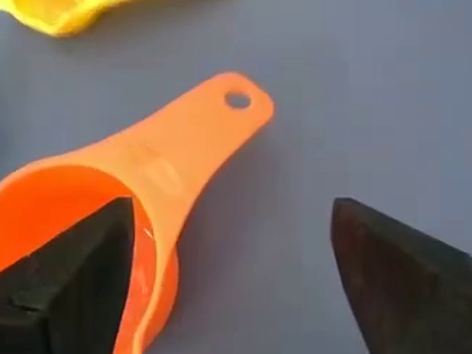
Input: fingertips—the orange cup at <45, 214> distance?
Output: 86 mm
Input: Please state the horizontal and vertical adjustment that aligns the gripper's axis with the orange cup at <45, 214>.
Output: left 63 mm and down 28 mm
